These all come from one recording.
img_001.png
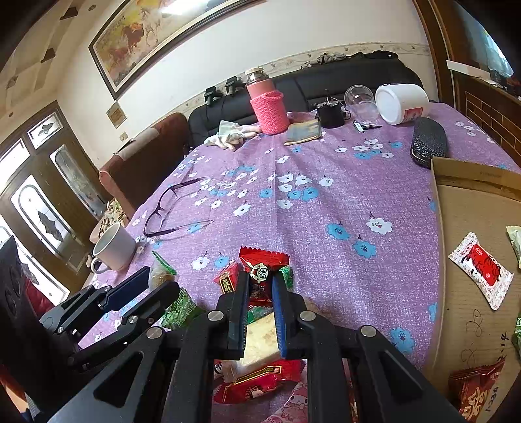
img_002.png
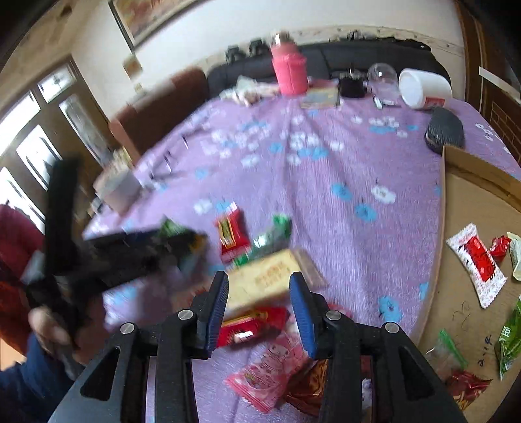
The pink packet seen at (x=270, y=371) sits 4.2 inches from the camera.
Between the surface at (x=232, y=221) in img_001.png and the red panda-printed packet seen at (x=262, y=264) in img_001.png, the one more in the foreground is the red panda-printed packet seen at (x=262, y=264) in img_001.png.
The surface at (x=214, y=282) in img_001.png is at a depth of 8.7 inches.
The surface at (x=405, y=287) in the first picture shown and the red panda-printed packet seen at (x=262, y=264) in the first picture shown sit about 5.0 inches from each other.
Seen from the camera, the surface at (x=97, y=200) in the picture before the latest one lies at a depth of 95.2 inches.
